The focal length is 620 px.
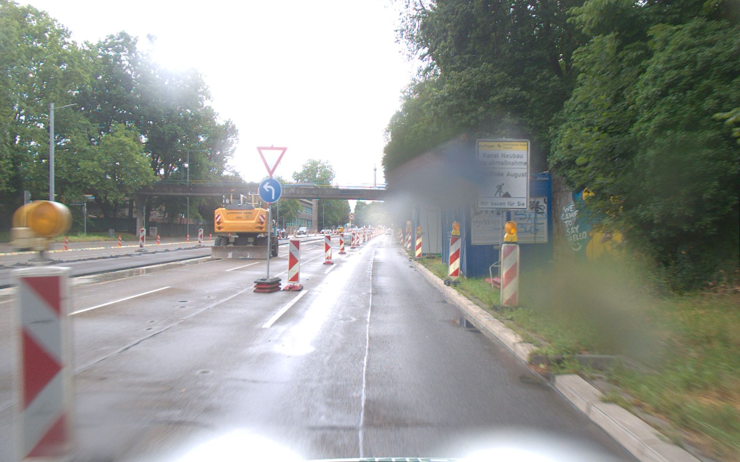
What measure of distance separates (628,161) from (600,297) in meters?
3.91

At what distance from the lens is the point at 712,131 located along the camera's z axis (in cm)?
1164

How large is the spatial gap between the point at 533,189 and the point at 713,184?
605cm

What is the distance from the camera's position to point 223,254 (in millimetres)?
30402

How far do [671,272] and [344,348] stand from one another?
26.6ft

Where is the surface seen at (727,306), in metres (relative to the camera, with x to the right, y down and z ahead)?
(5.37, 1.15, 9.51)

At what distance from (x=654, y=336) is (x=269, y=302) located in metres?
7.67

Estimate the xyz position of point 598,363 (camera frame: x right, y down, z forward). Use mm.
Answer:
(2539, 1480, 7098)

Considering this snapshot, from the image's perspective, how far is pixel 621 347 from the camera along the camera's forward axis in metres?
7.59

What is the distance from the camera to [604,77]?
14727 mm

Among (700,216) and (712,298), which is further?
(700,216)

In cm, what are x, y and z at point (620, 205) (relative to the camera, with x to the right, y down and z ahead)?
(597, -50, 1519)

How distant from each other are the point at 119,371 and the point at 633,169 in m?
13.1

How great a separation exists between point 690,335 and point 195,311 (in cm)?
807

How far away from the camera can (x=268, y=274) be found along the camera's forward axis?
2037 cm

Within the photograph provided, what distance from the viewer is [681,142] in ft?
39.0

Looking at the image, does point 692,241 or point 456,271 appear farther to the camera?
point 456,271

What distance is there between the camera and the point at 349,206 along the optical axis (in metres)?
59.8

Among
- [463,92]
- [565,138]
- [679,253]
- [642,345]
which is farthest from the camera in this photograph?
[463,92]

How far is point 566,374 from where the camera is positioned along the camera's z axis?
6278 mm

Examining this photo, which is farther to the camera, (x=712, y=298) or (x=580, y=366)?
(x=712, y=298)

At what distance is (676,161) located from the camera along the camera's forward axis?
38.8ft

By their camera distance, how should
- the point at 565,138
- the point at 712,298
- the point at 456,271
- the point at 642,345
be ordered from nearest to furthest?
the point at 642,345 < the point at 712,298 < the point at 565,138 < the point at 456,271
